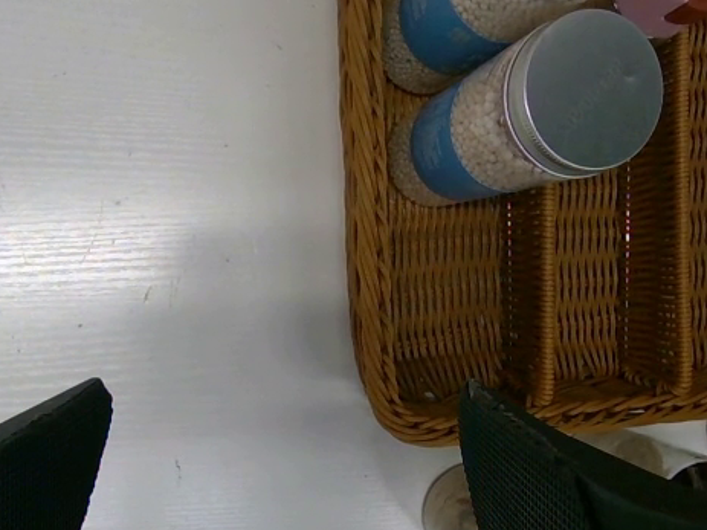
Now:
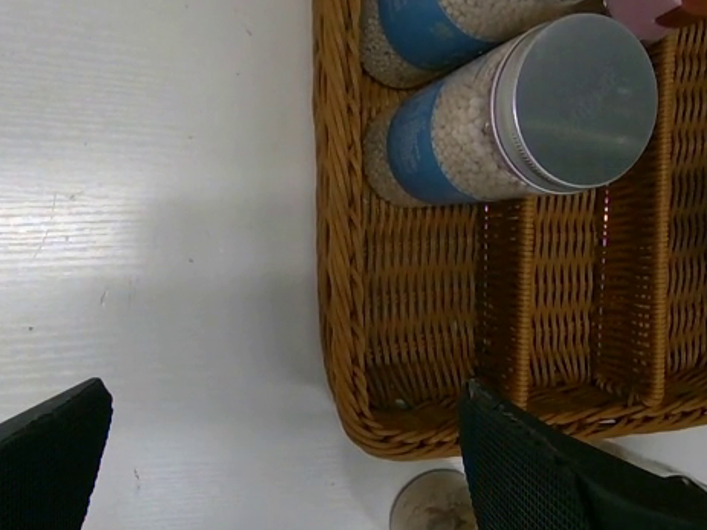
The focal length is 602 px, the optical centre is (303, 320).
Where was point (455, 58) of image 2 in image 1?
[473, 61]
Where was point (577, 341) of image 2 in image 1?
[604, 335]
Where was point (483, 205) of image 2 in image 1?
[505, 201]
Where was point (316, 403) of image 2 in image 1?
[348, 397]
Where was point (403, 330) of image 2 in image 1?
[431, 325]
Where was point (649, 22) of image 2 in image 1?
[658, 20]
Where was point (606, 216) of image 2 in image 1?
[629, 211]
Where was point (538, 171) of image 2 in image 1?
[551, 157]
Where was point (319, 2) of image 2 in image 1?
[344, 16]
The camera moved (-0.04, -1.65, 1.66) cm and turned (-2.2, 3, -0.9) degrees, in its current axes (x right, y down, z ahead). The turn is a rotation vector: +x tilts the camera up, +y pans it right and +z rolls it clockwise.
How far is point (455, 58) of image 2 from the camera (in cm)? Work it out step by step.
Match in image 1: (473, 61)
Lens distortion: small
With the camera's turn undone = (473, 61) rotated by (2.2, -3, 0.9) degrees = (446, 39)
Parallax in y = 39 - 58 = -19 px
Pixels from centre = 39 - 320 = -281 px
Depth = (focal length * move down - pixels from centre * move ahead) / parallax = (602 * (-1.65) - (-281) * 1.66) / (-19) = (-993.3 - (-466.46)) / (-19) = -526.84 / (-19) = 27.7 cm
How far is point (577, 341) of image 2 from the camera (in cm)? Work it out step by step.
Match in image 1: (604, 335)
Lens distortion: small
With the camera's turn undone = (604, 335) rotated by (2.2, -3, 0.9) degrees = (565, 316)
Parallax in y = 316 - 341 = -25 px
Pixels from centre = 316 - 320 = -4 px
Depth = (focal length * move down - pixels from centre * move ahead) / parallax = (602 * (-1.65) - (-4) * 1.66) / (-25) = (-993.3 - (-6.64)) / (-25) = -986.66 / (-25) = 39.5 cm
